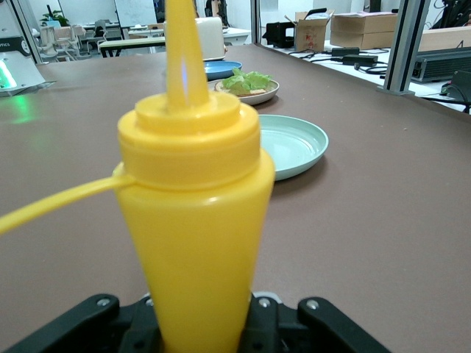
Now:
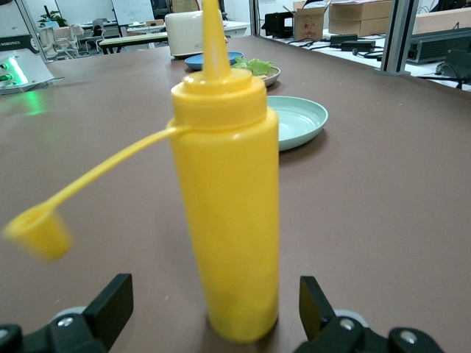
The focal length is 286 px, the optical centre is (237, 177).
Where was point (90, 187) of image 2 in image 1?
[62, 216]
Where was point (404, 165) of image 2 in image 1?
[411, 205]
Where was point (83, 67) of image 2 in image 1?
[78, 70]
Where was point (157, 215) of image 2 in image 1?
[131, 256]
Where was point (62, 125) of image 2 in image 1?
[44, 136]
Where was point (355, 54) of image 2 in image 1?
[356, 68]
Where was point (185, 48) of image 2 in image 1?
hidden
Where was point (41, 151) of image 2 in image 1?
[17, 166]
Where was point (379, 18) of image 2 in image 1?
[381, 31]
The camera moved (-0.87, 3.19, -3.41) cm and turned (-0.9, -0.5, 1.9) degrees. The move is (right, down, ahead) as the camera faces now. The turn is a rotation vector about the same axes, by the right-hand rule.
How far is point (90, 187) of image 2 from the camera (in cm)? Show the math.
Same point in image 1: (62, 216)
Lens distortion: small
Corrected for the turn = (62, 216) rotated by (0.9, 0.5, -1.9) degrees = (67, 217)
Parallax in y = 217 - 187 = 30 px
Pixels from centre = 217 - 177 = 40 px
Depth = (focal length * move down - pixels from centre * move ahead) / parallax = (286 * 3.19 - 40 * (-3.41)) / 30 = (912.34 - (-136.4)) / 30 = 1048.74 / 30 = 35.0 cm
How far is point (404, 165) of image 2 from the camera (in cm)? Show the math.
Same point in image 1: (411, 205)
Lens distortion: small
Corrected for the turn = (411, 205) rotated by (0.9, 0.5, -1.9) degrees = (415, 195)
Parallax in y = 195 - 165 = 30 px
Pixels from centre = 195 - 177 = 18 px
Depth = (focal length * move down - pixels from centre * move ahead) / parallax = (286 * 3.19 - 18 * (-3.41)) / 30 = (912.34 - (-61.38)) / 30 = 973.72 / 30 = 32.5 cm
